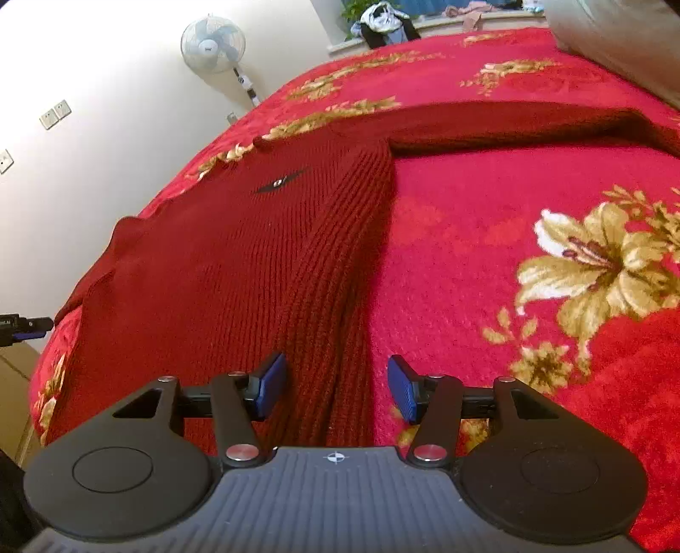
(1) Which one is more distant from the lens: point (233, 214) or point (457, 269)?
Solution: point (233, 214)
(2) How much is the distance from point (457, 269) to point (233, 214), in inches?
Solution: 11.4 inches
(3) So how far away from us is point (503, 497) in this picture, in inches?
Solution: 1.6 inches
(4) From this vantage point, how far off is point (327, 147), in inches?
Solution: 16.3 inches
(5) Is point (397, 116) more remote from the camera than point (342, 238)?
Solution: yes
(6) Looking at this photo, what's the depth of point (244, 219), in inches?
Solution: 14.3 inches
